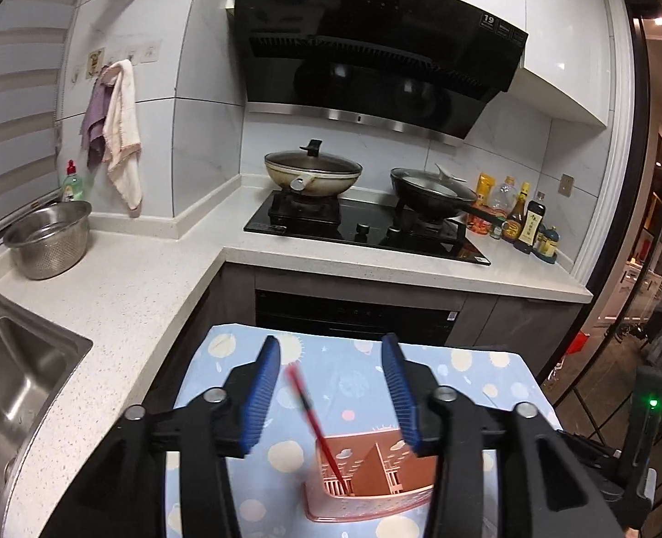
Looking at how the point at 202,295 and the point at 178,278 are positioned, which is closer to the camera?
the point at 178,278

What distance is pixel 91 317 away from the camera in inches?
14.01

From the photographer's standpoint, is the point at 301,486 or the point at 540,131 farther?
the point at 540,131

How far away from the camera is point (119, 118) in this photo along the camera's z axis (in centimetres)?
44.7

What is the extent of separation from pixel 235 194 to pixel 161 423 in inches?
42.14

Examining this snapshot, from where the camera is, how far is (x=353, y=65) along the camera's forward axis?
2.564 ft

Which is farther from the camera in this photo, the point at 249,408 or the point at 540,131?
the point at 540,131

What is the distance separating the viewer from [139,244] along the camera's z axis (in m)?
0.592

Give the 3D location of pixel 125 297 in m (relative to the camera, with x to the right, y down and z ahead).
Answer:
(-0.382, 0.054, 0.422)

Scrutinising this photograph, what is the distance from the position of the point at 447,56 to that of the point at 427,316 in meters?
0.796

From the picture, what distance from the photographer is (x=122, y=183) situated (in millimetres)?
546

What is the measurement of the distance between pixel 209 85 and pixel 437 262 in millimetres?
831

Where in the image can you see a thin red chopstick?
(315, 423)

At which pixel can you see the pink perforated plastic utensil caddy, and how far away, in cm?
(369, 487), 23.4 cm

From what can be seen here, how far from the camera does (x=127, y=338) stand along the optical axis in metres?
0.345

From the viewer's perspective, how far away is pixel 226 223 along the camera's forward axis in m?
0.774

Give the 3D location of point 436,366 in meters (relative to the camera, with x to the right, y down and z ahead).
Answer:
(0.199, 0.184, 0.482)

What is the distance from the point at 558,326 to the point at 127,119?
60.52 inches

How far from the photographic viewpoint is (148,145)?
52.6cm
